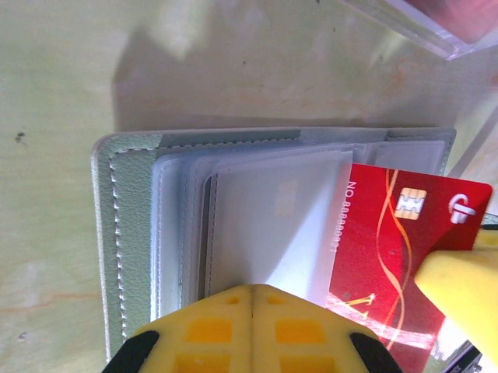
Where should a text box go to avoid covering the red credit card at (x=389, y=249), left or right?
Left

To centre the red credit card at (x=389, y=249) in view, should the wrist camera pan left or right?
Right

After spinning the image half a turn, is the card holder at (x=133, y=234) on the left-hand side?
No

